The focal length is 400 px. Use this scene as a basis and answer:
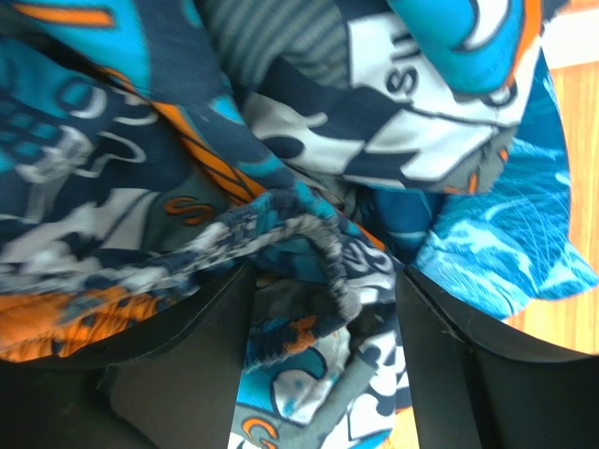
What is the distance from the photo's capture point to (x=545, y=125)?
0.17 metres

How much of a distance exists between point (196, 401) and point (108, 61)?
8.1 centimetres

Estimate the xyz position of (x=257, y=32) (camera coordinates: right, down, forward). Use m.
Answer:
(-0.012, -0.058, 0.121)

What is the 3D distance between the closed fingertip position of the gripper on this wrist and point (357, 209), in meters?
0.05

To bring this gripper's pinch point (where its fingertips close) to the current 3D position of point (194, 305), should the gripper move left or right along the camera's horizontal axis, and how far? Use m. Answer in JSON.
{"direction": "left", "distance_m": 0.035}

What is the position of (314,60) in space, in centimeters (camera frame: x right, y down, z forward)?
(0.5, -5.2, 12.7)

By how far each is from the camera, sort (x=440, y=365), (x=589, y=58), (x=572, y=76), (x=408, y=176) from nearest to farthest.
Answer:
(x=440, y=365)
(x=408, y=176)
(x=589, y=58)
(x=572, y=76)

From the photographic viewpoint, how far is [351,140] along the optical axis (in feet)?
0.50

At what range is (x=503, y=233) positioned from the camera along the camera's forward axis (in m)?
0.19

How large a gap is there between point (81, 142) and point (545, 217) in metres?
0.19

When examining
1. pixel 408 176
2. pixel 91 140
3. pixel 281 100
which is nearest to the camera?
pixel 91 140

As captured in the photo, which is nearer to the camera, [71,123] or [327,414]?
[71,123]

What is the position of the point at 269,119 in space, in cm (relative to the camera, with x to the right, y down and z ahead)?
(-1.0, -3.6, 14.0)

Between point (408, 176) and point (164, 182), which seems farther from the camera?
point (408, 176)

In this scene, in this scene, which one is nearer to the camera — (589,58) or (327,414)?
(327,414)

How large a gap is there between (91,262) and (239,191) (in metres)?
0.05

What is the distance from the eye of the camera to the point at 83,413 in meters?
0.05

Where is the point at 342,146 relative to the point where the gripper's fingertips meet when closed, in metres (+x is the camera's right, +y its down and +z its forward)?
(0.008, -0.046, 0.003)

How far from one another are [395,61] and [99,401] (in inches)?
4.94

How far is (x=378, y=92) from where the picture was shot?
0.14m

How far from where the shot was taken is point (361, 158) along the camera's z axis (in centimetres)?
15.7

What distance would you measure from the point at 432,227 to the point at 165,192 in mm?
125

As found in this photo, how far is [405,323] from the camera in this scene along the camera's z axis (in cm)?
12.4

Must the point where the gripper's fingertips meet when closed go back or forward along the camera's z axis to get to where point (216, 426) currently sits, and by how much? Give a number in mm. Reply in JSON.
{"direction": "back", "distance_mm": 49}

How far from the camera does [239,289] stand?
0.13 meters

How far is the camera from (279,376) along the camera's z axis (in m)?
0.14

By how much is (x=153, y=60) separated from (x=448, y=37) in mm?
83
